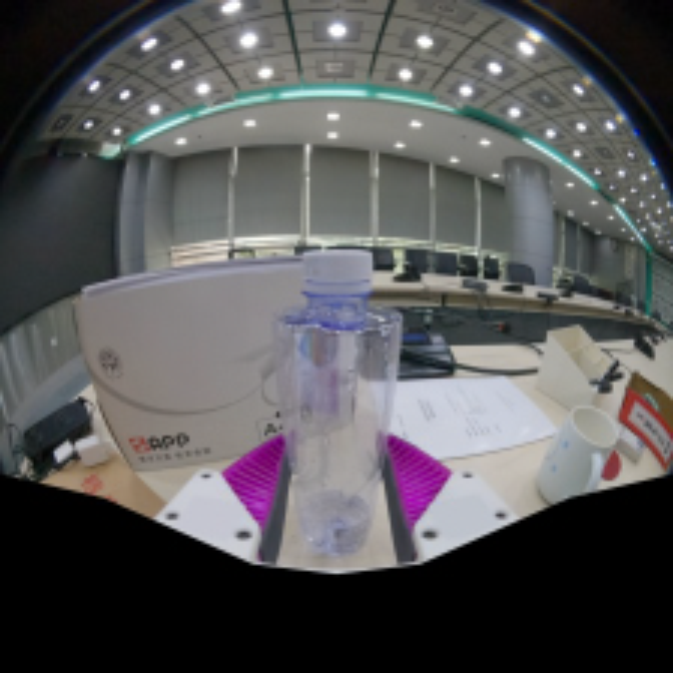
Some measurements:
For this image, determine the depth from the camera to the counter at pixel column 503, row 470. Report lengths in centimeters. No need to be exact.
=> 24
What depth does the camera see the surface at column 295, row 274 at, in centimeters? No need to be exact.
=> 24
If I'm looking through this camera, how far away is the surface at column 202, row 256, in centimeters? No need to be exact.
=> 428
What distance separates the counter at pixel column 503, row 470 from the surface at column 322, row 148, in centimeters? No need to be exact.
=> 538
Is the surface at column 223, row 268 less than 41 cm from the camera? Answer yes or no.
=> yes
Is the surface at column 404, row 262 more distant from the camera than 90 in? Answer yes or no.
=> yes
